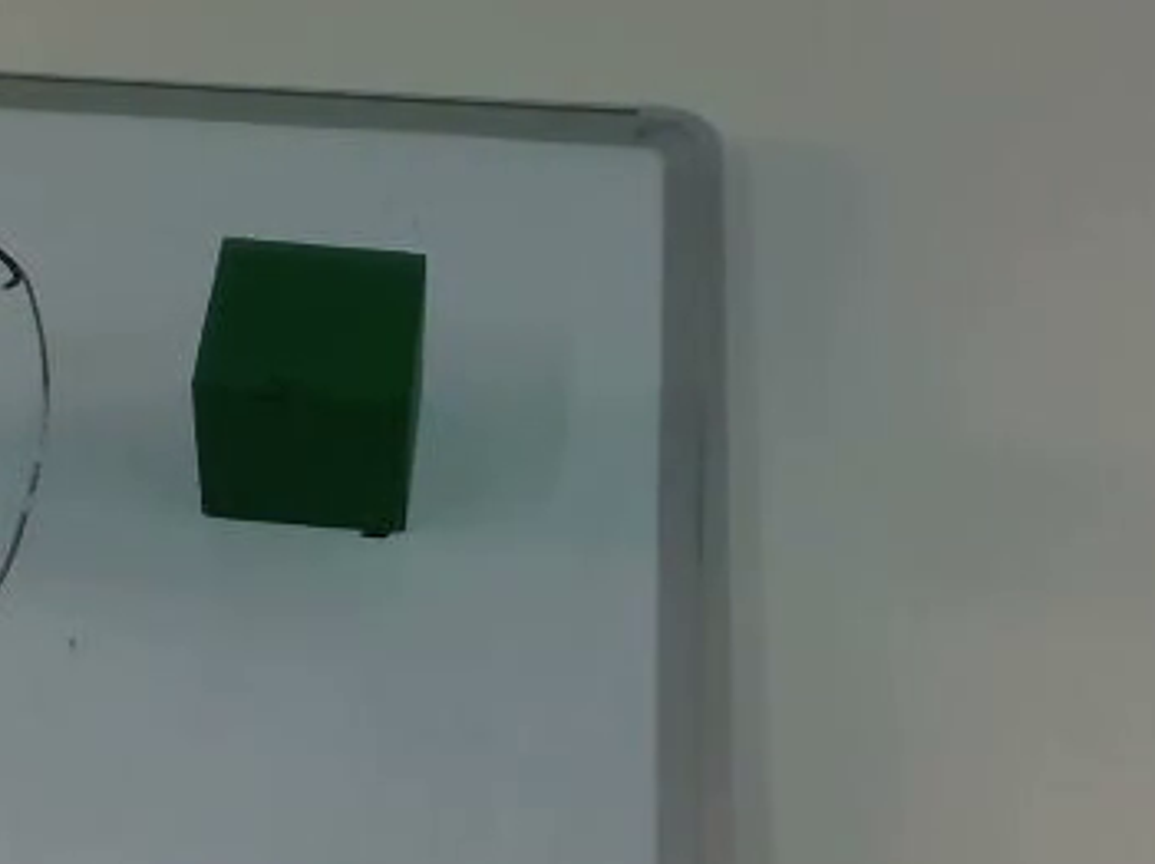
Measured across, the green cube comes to 0.050 m.
